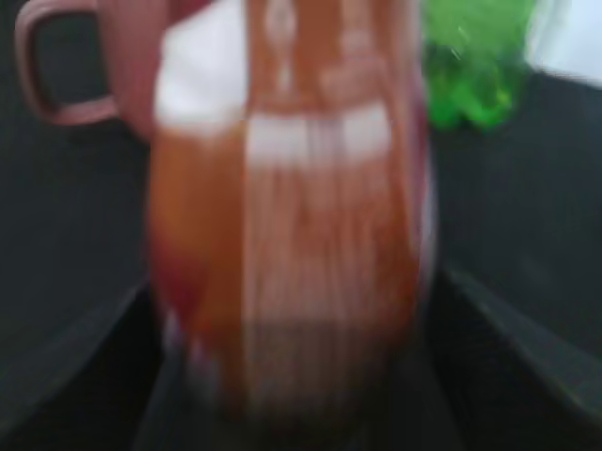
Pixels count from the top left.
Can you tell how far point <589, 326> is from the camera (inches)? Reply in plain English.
Point <589, 326> lies at roughly 7.8 inches from the camera.

